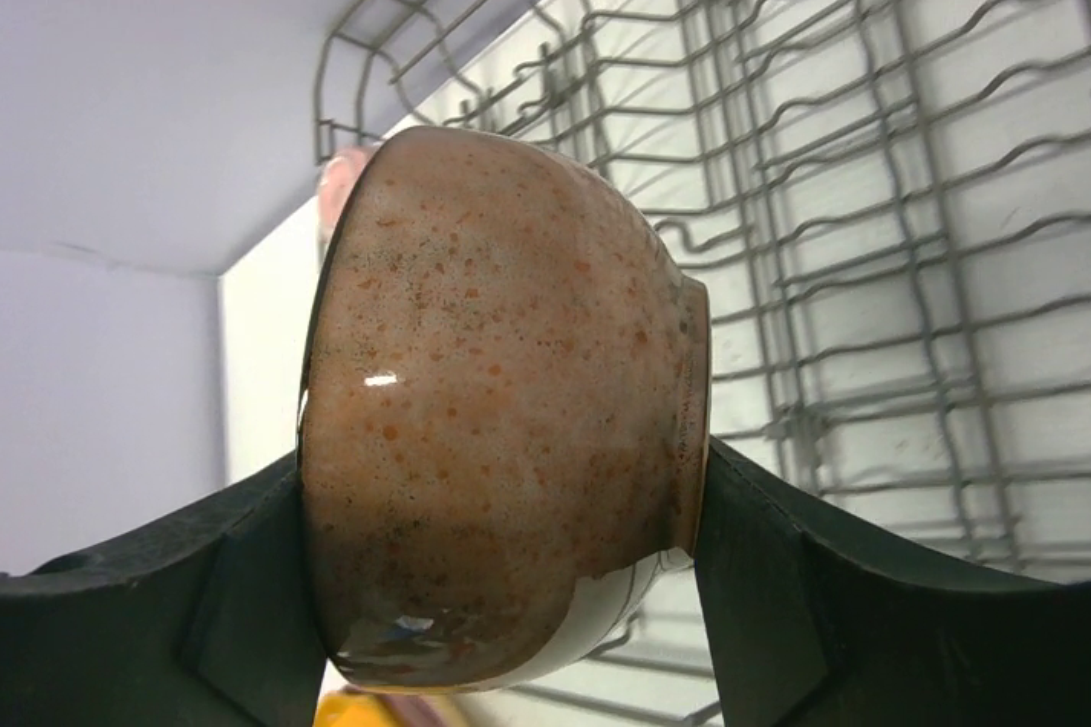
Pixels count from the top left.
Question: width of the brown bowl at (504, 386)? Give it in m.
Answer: 0.068

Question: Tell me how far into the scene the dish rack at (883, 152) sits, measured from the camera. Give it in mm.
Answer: 285

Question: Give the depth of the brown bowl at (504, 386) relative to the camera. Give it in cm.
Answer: 10.1

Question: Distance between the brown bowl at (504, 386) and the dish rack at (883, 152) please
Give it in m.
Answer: 0.259

